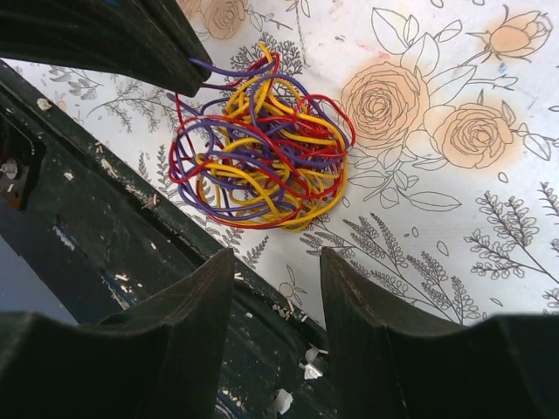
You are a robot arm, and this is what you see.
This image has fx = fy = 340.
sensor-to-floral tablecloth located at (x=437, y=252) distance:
14.9 centimetres
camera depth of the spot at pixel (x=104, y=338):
4.2 centimetres
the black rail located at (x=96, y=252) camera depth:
26.7 centimetres
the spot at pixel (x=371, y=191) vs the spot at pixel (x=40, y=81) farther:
the spot at pixel (x=40, y=81)
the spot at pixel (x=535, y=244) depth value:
13.2 centimetres
